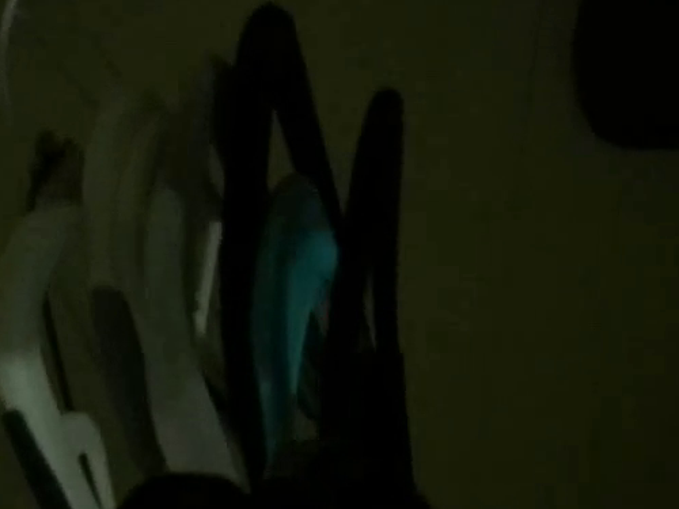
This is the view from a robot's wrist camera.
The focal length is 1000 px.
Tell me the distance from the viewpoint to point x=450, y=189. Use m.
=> Point x=450, y=189 sits about 0.801 m away.
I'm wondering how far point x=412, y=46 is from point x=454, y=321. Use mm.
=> ~250 mm
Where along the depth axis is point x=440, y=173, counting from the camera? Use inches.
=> Estimated at 31.8 in.
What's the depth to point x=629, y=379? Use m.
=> Somewhere near 0.717 m.
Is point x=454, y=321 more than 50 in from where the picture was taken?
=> No.
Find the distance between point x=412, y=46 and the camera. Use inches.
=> That's 33.7 in.
